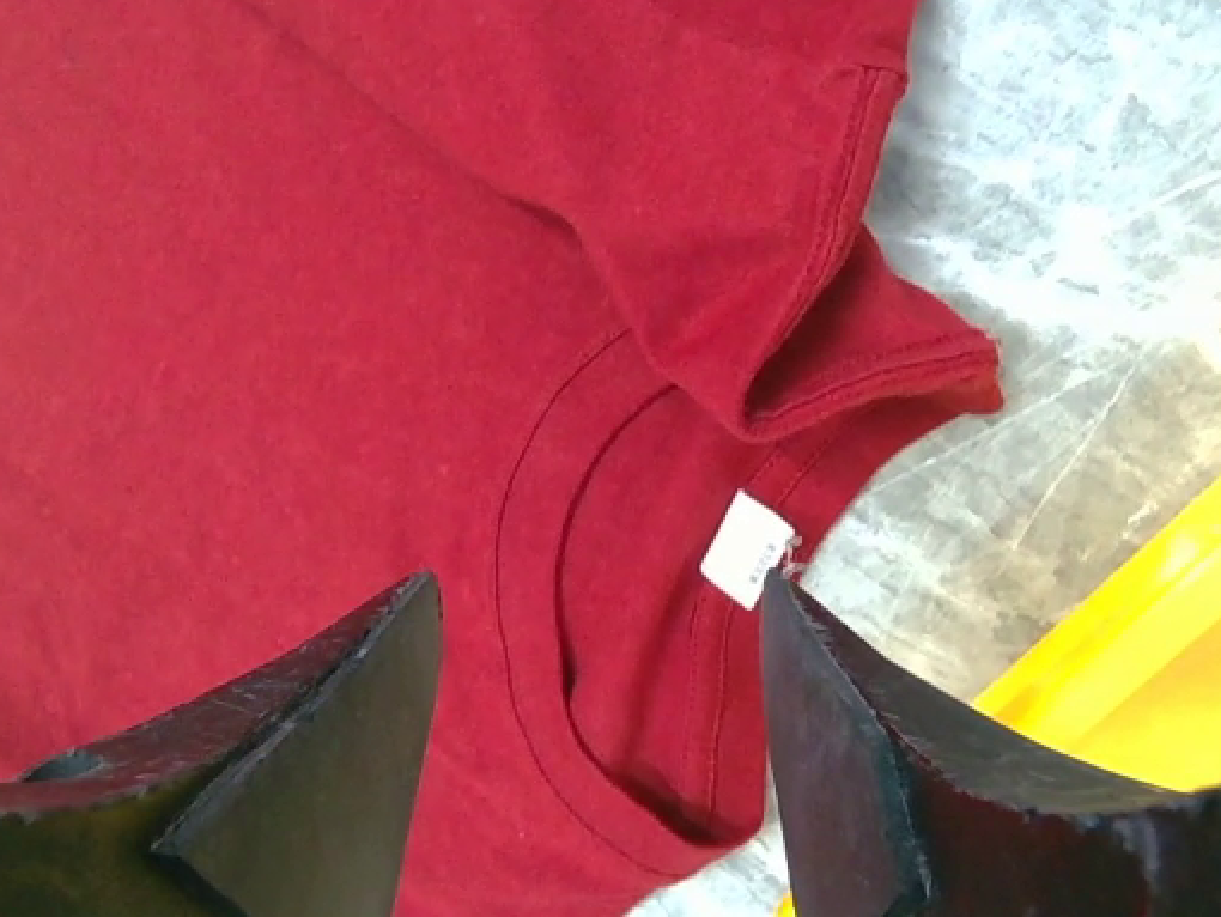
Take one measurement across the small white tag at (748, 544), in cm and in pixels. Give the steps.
Physical size ≈ 2.6 cm
Edges: (721, 590), (769, 510)
Apparent size = √((769 - 721)² + (590 - 510)²) = 93 px
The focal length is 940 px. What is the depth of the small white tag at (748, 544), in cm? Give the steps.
Depth = focal length × physical size / apparent size = 940 × 2.6 / 93 = 26.3 cm
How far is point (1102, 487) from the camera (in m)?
0.249
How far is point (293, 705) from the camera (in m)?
0.093
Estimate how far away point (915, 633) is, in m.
0.266
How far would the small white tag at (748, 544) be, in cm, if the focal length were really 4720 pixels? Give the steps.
Depth = focal length × physical size / apparent size = 4720 × 2.6 / 93 = 132.0 cm
